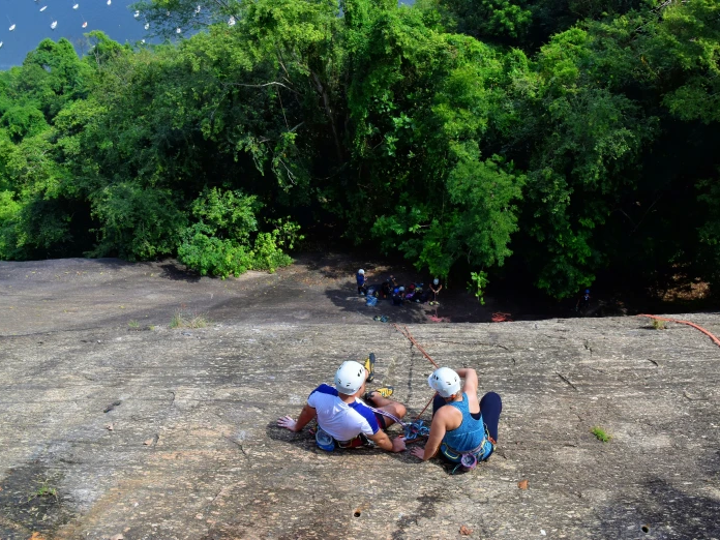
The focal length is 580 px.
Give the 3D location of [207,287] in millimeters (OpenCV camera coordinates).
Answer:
(-4650, 521, 17905)

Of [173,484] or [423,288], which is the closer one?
[173,484]

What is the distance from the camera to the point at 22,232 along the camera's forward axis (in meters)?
22.1

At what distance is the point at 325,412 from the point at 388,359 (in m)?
2.38

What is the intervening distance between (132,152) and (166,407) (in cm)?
1540

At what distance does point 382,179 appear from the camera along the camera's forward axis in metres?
19.4

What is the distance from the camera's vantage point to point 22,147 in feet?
78.0

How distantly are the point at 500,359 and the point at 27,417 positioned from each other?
5501mm

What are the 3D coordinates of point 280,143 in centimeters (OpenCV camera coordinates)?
(-247, -397, 1833)

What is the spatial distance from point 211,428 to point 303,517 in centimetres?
177

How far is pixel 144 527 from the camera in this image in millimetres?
4605

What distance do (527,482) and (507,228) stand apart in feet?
33.9

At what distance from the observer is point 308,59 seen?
17.8 metres

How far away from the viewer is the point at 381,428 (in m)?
5.72

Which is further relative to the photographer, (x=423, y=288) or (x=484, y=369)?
(x=423, y=288)

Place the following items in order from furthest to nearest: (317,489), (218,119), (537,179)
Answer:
(218,119) → (537,179) → (317,489)

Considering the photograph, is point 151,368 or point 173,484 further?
point 151,368

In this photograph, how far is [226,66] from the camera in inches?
713

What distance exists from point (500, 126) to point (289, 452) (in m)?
13.6

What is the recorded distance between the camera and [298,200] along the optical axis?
64.7 feet

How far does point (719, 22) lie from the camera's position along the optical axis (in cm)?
1280

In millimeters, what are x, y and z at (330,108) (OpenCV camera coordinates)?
(-959, -5291, 19089)

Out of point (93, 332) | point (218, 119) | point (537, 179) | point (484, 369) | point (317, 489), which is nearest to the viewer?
point (317, 489)
